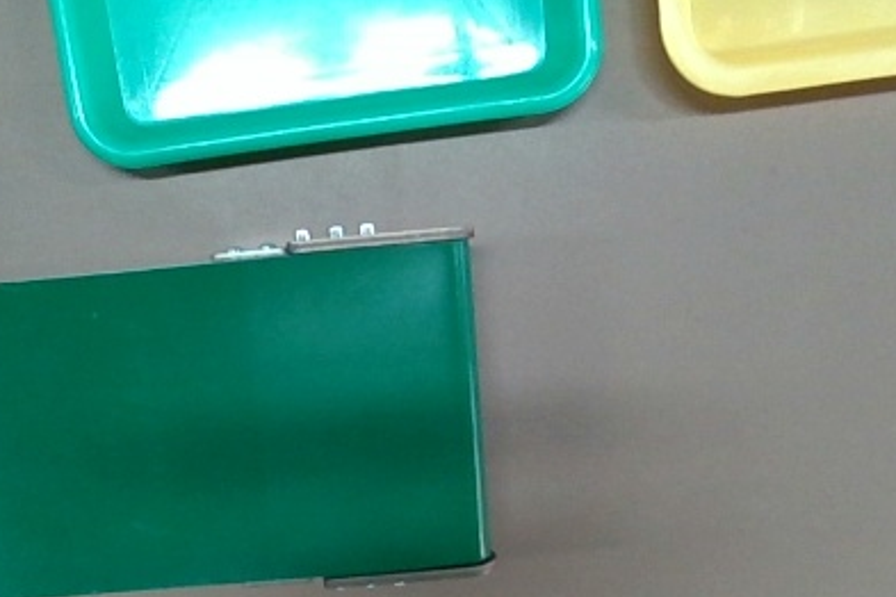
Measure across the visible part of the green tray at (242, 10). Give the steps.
Actual size ≈ 25.4 cm
Opposite edges: (53, 20), (598, 20)
Size in the image = 598 - 53 = 545 px
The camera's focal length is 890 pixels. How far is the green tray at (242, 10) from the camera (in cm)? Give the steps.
Depth = focal length × actual size / size in the image = 890 × 25.4 / 545 = 41.5 cm
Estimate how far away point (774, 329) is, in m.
0.458
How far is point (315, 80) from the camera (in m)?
0.435
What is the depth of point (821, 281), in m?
0.452
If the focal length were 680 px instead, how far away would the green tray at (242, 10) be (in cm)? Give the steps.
Depth = focal length × actual size / size in the image = 680 × 25.4 / 545 = 31.7 cm
